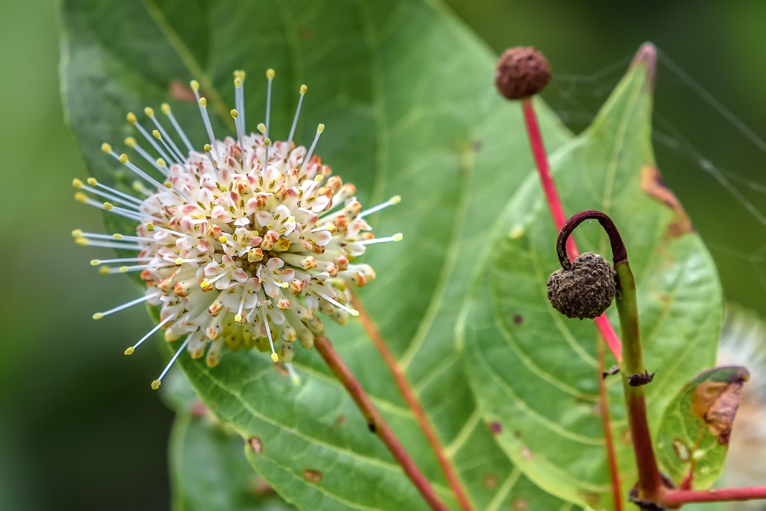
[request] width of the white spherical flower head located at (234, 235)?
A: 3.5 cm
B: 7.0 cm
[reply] A
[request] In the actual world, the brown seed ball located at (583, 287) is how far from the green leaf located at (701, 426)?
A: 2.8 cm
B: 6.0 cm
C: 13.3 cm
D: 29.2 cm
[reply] A
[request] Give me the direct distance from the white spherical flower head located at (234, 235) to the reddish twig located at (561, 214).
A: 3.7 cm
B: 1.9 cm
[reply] A
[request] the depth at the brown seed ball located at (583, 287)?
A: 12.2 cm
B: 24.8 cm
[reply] A
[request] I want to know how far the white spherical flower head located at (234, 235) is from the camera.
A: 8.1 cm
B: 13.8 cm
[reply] B
